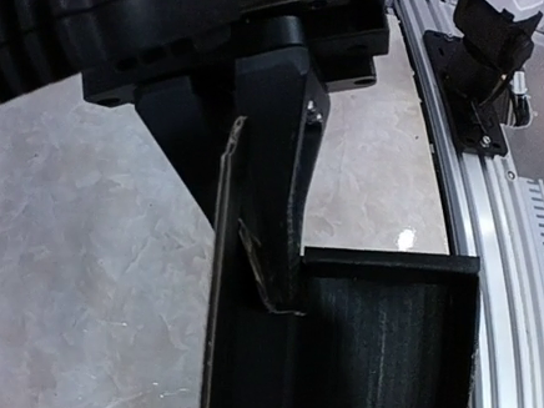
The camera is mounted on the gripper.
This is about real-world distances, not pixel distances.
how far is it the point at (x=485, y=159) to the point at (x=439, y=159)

2.4 inches

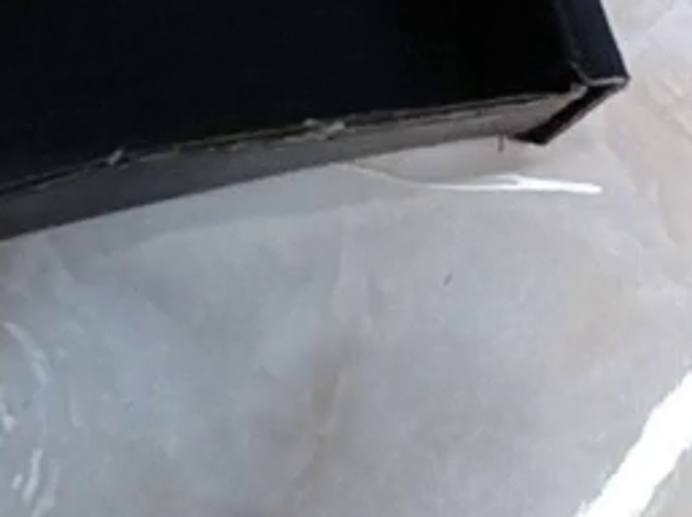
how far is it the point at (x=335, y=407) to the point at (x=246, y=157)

1.5 inches

